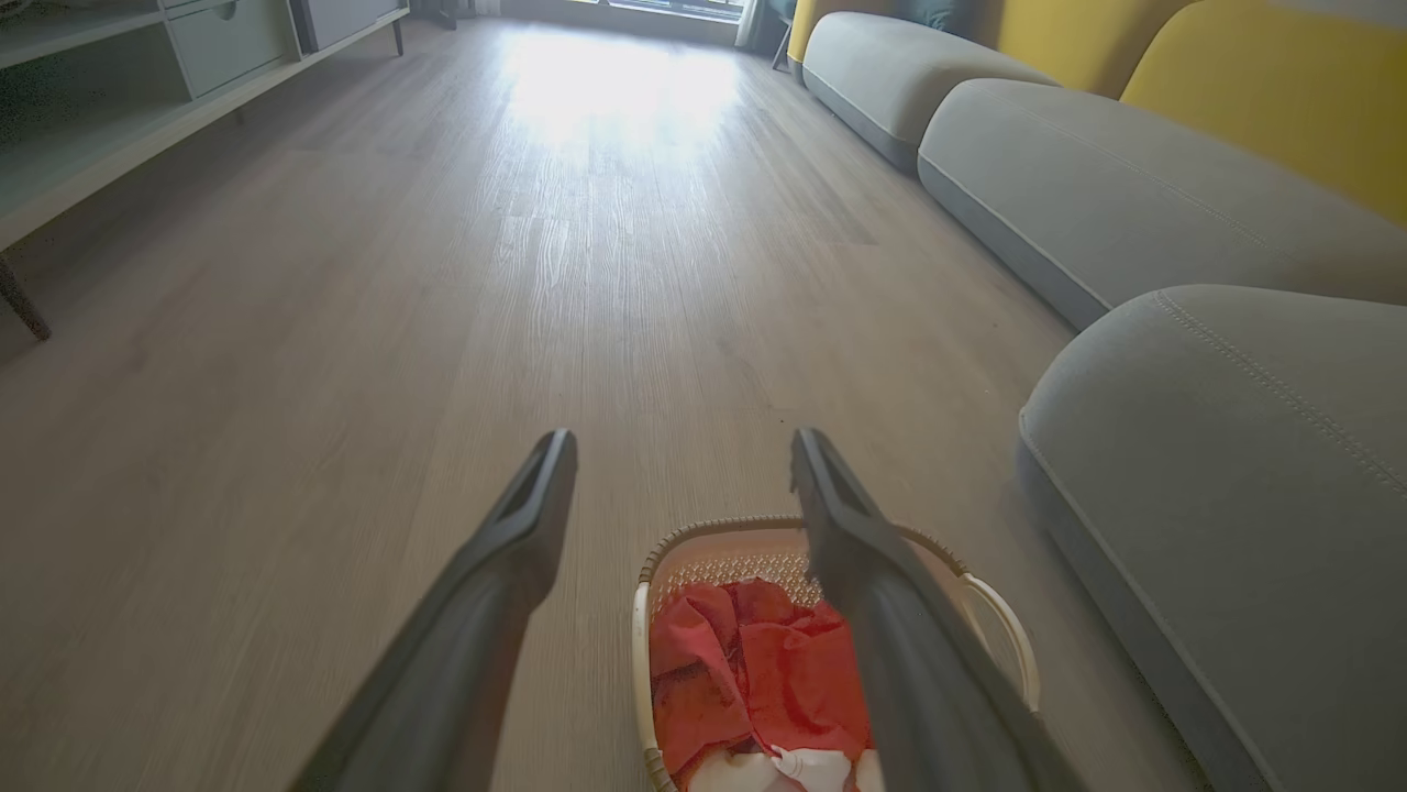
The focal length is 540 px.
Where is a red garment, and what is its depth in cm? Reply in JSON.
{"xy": [754, 674], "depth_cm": 45.3}
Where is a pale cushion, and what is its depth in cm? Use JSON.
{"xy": [1121, 207], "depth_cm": 99.2}
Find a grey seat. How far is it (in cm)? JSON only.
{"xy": [1214, 454], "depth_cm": 46.3}
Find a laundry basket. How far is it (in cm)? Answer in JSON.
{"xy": [720, 551], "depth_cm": 49.2}
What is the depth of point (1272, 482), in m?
0.42
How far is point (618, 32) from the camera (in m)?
3.08
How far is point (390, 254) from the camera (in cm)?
102.2
